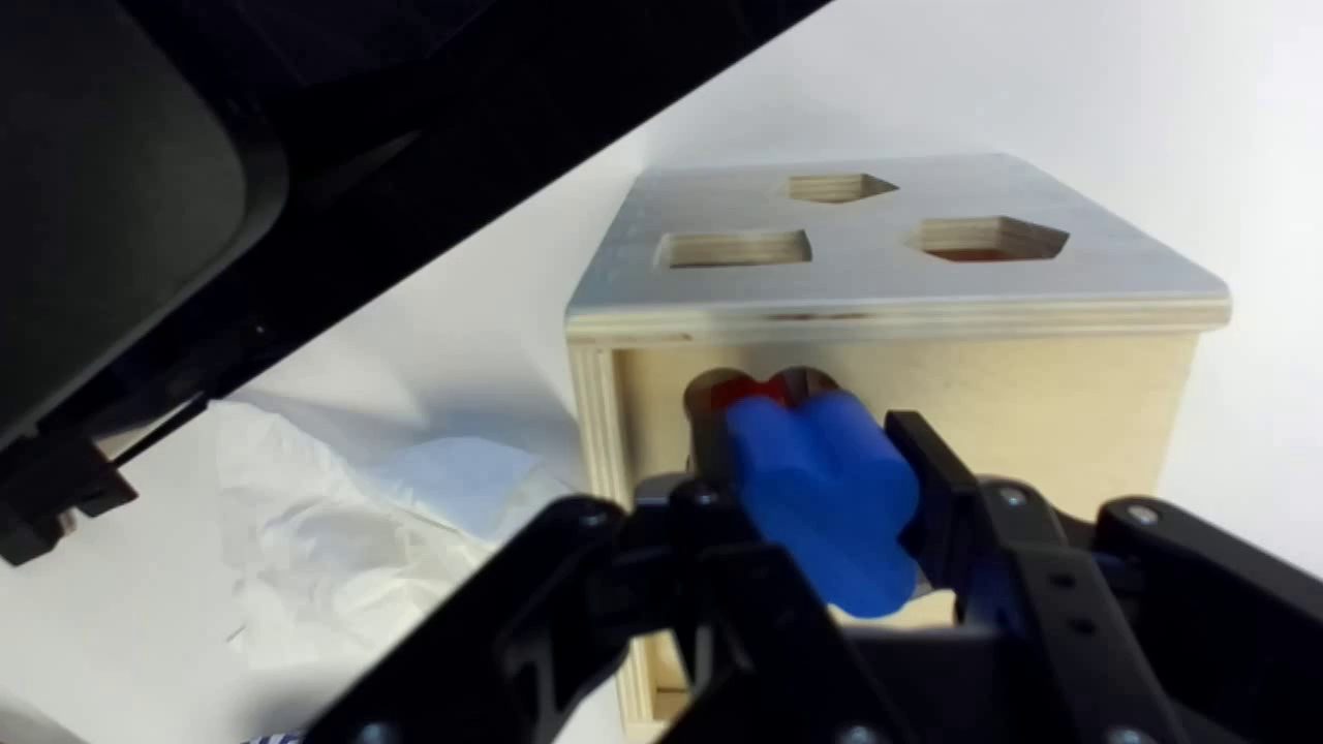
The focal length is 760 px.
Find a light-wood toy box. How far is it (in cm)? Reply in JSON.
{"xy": [930, 277], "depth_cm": 17.3}
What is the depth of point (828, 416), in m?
0.159
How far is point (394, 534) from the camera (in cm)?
36.5
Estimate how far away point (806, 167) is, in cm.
28.7
